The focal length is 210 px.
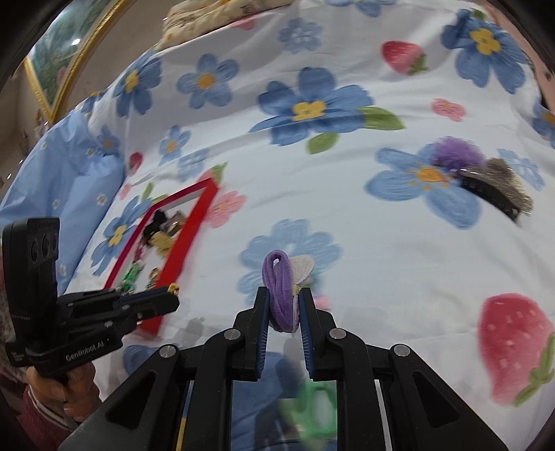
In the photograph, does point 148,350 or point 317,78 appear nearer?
point 148,350

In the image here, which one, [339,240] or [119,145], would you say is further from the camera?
[119,145]

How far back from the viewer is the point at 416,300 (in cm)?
14.0

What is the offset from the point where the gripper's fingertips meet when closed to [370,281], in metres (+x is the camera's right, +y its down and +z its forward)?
(0.074, 0.000, 0.038)

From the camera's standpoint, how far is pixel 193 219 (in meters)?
0.31

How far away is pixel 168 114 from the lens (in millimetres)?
499

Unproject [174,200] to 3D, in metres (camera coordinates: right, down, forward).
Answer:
(-0.233, -0.082, 0.422)

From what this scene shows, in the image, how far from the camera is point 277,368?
133 mm

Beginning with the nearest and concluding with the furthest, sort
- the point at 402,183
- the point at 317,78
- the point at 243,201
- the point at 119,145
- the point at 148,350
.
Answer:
the point at 148,350, the point at 402,183, the point at 243,201, the point at 317,78, the point at 119,145

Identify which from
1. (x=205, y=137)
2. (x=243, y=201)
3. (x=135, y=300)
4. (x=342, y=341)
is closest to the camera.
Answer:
(x=342, y=341)

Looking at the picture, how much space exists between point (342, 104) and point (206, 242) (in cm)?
38.0

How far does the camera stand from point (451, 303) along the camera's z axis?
0.12 meters

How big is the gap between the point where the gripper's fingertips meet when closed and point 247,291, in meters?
0.09

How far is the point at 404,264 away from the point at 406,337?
0.06 meters

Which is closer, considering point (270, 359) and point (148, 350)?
point (270, 359)

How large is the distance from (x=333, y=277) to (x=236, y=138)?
38.7 centimetres

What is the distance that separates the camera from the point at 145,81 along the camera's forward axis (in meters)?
0.41

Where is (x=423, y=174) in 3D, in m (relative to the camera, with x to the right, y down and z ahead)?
(0.176, -0.079, 0.214)

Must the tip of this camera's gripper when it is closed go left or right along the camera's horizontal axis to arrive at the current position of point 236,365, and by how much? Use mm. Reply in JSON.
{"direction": "left", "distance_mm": 17}

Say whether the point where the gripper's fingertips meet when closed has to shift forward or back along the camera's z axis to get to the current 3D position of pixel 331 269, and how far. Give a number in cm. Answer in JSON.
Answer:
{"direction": "forward", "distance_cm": 6.2}

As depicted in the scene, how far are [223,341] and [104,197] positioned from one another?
33.85 inches

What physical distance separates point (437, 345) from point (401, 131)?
0.32 m

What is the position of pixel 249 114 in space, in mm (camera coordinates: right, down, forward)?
(-82, -313, 473)

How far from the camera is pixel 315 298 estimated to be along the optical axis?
17.8 cm

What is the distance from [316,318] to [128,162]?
91.0 cm

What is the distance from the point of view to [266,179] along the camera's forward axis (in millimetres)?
320

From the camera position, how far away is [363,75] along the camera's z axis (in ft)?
1.18
